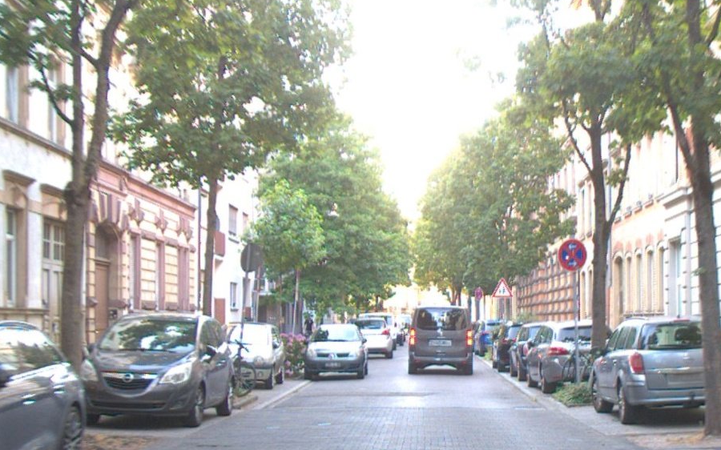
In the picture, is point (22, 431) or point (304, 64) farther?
point (304, 64)

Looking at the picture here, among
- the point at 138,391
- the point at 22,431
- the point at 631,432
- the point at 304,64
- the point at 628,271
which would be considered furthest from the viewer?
the point at 628,271

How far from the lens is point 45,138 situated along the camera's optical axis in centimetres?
2737

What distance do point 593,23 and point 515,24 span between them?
155 centimetres

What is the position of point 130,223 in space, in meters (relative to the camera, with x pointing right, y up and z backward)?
(-5.98, 0.02, -34.48)

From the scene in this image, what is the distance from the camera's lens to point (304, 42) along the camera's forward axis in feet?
77.0

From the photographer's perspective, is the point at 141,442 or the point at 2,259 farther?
the point at 2,259

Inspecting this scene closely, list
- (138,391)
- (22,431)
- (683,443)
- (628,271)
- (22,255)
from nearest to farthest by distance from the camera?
1. (22,431)
2. (683,443)
3. (138,391)
4. (22,255)
5. (628,271)

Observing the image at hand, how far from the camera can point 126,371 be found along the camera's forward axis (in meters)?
18.0

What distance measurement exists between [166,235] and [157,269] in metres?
1.22

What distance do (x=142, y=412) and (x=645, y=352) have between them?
22.8ft

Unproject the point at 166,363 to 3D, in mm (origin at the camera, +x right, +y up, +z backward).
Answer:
(-2678, -1840, -18096)

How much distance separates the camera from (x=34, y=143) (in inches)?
1057

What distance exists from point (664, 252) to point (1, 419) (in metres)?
30.8

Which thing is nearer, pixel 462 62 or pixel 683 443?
pixel 683 443

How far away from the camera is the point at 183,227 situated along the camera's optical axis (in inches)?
1679

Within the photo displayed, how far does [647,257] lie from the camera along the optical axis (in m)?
40.6

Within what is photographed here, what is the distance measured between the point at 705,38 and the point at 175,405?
8808 millimetres

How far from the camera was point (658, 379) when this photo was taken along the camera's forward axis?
17.6 m

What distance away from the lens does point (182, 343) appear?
2022cm

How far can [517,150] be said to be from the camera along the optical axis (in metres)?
48.5

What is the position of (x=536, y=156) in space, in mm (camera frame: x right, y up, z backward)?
(7051, 2611, -51570)

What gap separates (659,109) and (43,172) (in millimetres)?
15621
